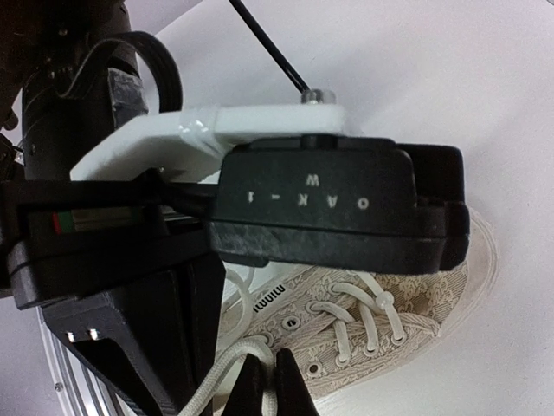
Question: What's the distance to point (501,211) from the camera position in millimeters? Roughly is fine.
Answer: 179 millimeters

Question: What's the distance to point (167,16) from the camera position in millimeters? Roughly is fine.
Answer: 423 millimeters

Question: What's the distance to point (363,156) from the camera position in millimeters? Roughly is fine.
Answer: 44 millimeters

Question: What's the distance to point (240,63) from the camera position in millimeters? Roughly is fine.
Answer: 321 millimeters

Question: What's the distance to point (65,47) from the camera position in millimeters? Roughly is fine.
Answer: 80 millimeters

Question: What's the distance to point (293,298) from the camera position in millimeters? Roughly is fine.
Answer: 156 millimeters

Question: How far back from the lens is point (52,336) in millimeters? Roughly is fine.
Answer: 274 millimeters

